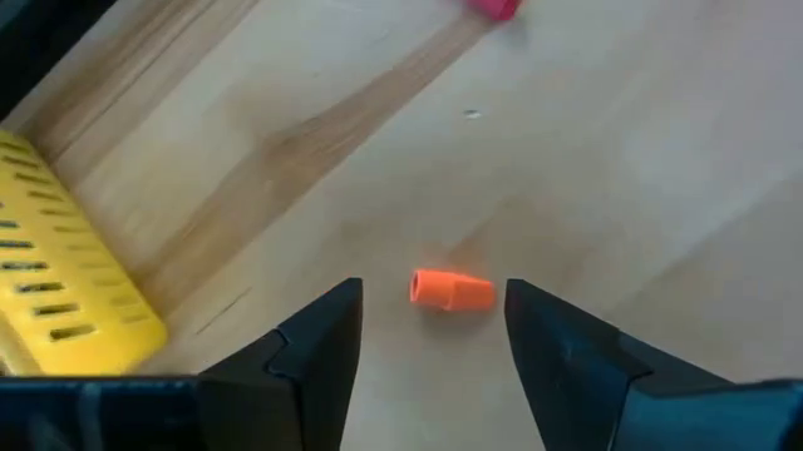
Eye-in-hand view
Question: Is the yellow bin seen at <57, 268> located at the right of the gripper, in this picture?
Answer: No.

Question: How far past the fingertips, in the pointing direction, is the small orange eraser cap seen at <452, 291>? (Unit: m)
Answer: 0.013m.

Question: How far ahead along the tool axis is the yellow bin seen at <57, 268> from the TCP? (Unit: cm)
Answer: 1.2cm.

